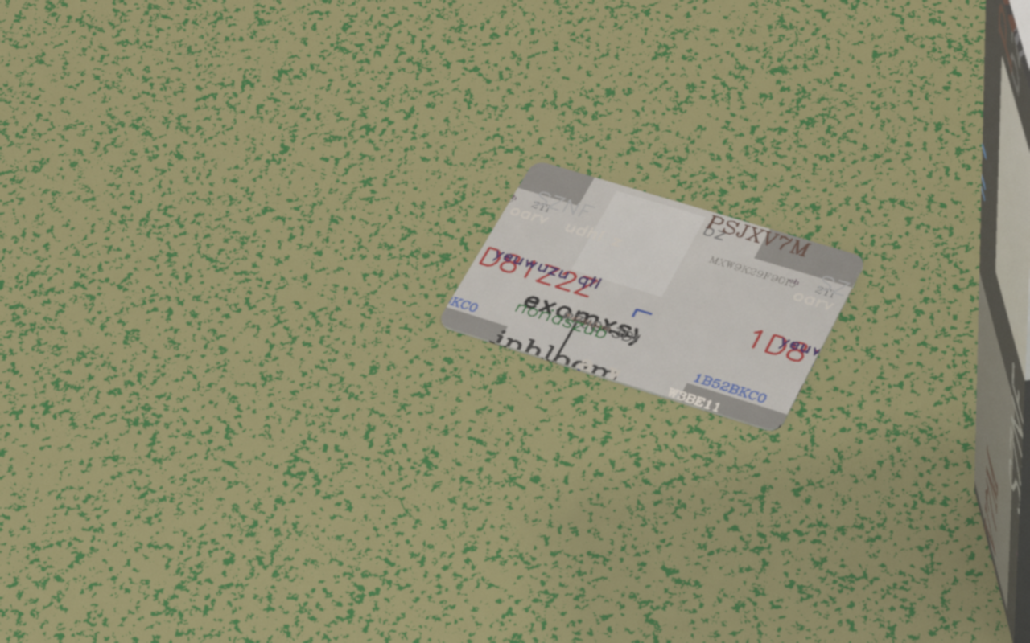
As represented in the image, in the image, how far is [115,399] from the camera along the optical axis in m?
0.748

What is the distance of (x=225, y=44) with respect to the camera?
81.5 centimetres

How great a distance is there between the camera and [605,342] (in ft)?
2.439

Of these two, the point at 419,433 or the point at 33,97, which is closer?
the point at 419,433

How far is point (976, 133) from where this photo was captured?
2.535 ft

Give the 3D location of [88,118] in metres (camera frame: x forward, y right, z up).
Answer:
(0.804, -0.106, 0.051)

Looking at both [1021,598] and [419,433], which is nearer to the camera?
[1021,598]

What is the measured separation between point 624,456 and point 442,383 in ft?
0.156

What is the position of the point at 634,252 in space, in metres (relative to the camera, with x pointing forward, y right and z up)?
(0.759, 0.028, 0.016)

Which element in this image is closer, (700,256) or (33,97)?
(700,256)

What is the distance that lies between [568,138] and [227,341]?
0.324 feet

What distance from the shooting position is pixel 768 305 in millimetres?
745

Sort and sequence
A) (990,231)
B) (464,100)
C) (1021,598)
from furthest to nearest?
(464,100) > (1021,598) > (990,231)

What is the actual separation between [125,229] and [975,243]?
0.669ft

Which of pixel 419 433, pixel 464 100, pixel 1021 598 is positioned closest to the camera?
pixel 1021 598

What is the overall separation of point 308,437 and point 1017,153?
21.7 centimetres

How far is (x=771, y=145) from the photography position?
777mm

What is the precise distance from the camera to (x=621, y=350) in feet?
2.433

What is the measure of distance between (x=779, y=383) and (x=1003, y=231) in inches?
5.14

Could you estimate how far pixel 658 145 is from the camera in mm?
780

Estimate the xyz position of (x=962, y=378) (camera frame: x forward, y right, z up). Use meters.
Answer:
(0.728, 0.101, -0.013)

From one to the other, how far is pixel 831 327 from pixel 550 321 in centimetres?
6.5

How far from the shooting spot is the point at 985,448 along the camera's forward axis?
679 millimetres
